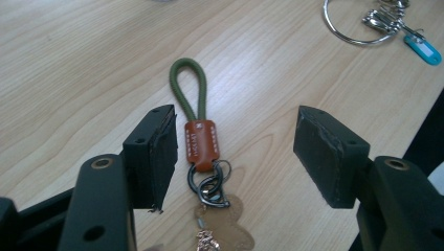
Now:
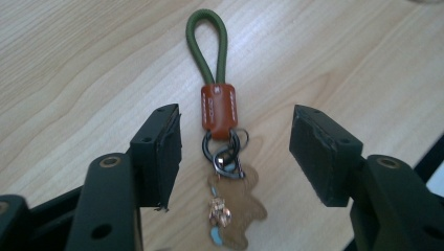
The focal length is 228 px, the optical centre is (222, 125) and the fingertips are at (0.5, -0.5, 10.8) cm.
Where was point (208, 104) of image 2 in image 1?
[192, 139]
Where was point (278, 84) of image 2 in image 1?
[254, 118]
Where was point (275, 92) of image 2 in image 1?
[253, 125]
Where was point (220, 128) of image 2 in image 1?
[203, 160]
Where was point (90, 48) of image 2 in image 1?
[82, 95]
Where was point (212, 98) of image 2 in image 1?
[195, 133]
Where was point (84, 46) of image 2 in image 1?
[76, 93]
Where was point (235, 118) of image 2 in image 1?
[217, 151]
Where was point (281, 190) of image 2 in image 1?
[266, 218]
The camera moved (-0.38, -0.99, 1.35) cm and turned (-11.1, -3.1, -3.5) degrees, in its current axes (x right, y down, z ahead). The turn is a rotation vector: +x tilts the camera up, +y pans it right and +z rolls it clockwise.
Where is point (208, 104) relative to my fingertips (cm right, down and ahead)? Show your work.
Match in image 1: (192, 139)
Lens distortion: small
With the camera's turn undone = (192, 139) rotated by (11.1, 3.1, 3.5) degrees = (205, 93)
Parallax in y = 93 − 104 = -11 px
Pixels from centre = 93 − 125 = -32 px
Depth = (focal length × move down − pixels from centre × move ahead) ÷ parallax = (228 × (-0.99) − (-32) × 1.35) ÷ (-11) = (-225.72 − (-43.2)) ÷ (-11) = -182.52 ÷ (-11) = 16.6 cm
Right of the camera = (x − centre x) × depth ÷ focal length = (208 − 222) × 16.6 ÷ 228 = -1.0 cm
Down from the camera = (y − centre y) × depth ÷ focal length = (104 − 125) × 16.6 ÷ 228 = -1.5 cm
From the fingertips = (right, down, depth) − fingertips = (-1.0, -1.5, 16.6) − (0.5, -0.5, 10.8) = (-1.5, -1.0, 5.8) cm
Would the fingertips close on that exact spot? no
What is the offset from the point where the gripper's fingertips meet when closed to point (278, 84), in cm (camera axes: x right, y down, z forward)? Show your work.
Match in image 1: (254, 118)
Lens distortion: small
With the camera's turn undone = (254, 118) rotated by (11.1, 3.1, 3.5) degrees = (269, 75)
Parallax in x = 269 − 278 = -9 px, too small to triangulate
Depth ≈ 18.2 cm
Right of the camera = (x − centre x) × depth ÷ focal length = (278 − 222) × 18.2 ÷ 228 = 4.5 cm
Down from the camera = (y − centre y) × depth ÷ focal length = (84 − 125) × 18.2 ÷ 228 = -3.3 cm
From the fingertips = (right, down, depth) − fingertips = (4.5, -3.3, 18.2) − (0.5, -0.5, 10.8) = (4.0, -2.8, 7.4) cm
Would the fingertips close on that exact spot? no
